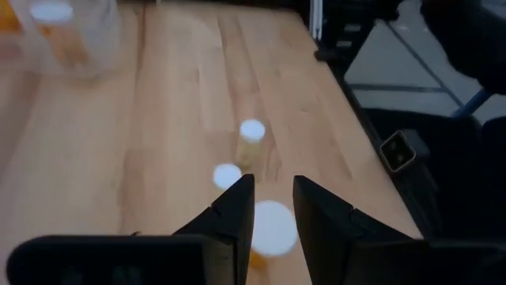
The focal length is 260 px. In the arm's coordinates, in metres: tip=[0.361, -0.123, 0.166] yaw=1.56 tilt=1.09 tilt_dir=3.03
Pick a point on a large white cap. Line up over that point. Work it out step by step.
Large white cap: at (273, 228)
Going straight down, the gripper lands: below the picture
Offset right in the picture ≈ 0.025 m
Offset up in the picture ≈ 0.032 m
Picture right, in the arm's axes = (cos(yaw), sin(yaw)) = (cos(1.56), sin(1.56)) = (0.011, 1.000)
Picture up, in the arm's axes = (-sin(yaw), cos(yaw)) = (-1.000, 0.011)
Move = offset right × picture right + offset up × picture up = 0.025 × (0.011, 1.000) + 0.032 × (-1.000, 0.011) = (-0.032, 0.025) m
New position = tip + move = (0.361, -0.123) + (-0.032, 0.025) = (0.329, -0.098) m
Distance to move = √((-0.032)² + 0.025²) = 0.041 m
Lined up already (within 0.02 m)? 0.041 ≥ 0.02, so no
